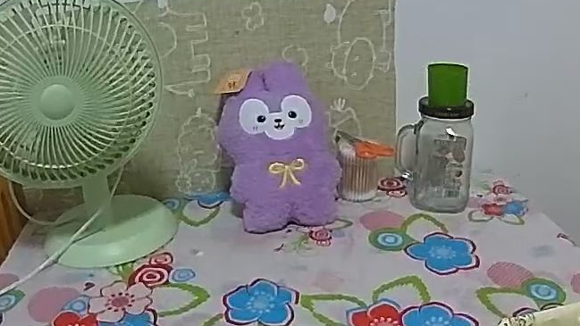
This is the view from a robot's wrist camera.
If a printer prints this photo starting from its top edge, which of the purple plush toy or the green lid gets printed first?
The green lid
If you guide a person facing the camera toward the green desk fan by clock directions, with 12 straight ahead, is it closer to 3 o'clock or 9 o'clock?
3 o'clock
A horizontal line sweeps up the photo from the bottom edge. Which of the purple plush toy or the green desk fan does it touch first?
The purple plush toy
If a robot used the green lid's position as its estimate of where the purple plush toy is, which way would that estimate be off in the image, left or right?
Right
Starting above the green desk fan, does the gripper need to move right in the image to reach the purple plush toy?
Yes
